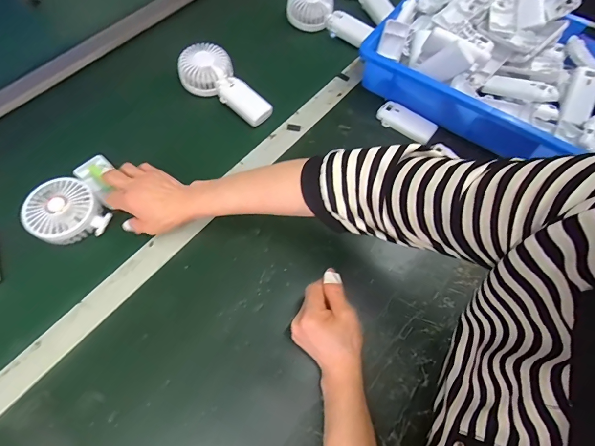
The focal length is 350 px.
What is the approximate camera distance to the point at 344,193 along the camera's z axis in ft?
1.123

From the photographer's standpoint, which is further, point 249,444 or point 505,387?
point 249,444

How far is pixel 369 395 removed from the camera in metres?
0.394

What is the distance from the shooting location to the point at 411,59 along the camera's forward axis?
22.11 inches

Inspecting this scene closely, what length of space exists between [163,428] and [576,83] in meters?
0.773

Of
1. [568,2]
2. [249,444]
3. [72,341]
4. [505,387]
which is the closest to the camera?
[505,387]

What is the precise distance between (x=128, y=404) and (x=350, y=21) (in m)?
0.723

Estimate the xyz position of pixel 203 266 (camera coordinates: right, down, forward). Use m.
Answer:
(-0.123, 0.057, 0.450)

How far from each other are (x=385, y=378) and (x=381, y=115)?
402 millimetres

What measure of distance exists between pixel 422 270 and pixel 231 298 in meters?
0.254

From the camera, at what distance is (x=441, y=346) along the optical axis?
41.9 cm

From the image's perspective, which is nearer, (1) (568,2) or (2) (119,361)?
(2) (119,361)

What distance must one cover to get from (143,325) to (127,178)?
188 millimetres

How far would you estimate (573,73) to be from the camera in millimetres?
562

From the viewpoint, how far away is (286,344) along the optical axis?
411 millimetres

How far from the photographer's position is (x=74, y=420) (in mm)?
371

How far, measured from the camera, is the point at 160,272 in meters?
0.448

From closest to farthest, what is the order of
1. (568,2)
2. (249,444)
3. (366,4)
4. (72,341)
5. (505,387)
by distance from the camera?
(505,387) < (249,444) < (72,341) < (568,2) < (366,4)

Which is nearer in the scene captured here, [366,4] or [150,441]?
[150,441]

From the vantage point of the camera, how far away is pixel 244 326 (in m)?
0.420

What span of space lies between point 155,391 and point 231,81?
47.8cm

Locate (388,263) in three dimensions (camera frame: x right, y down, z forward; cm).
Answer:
(12.4, 5.4, 47.0)

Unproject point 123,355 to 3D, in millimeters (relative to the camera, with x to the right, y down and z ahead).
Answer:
(-204, 156, 403)
